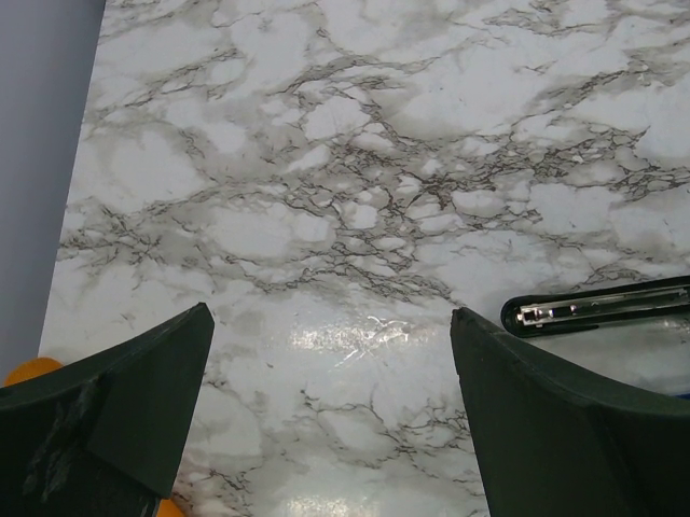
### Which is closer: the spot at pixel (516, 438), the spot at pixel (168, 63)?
The spot at pixel (516, 438) is nearer the lens.

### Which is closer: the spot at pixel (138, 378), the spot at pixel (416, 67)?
The spot at pixel (138, 378) is nearer the lens.

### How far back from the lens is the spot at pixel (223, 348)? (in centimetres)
Looks like 34.0 cm.

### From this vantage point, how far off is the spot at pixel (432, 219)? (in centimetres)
Approximately 33.4 cm.

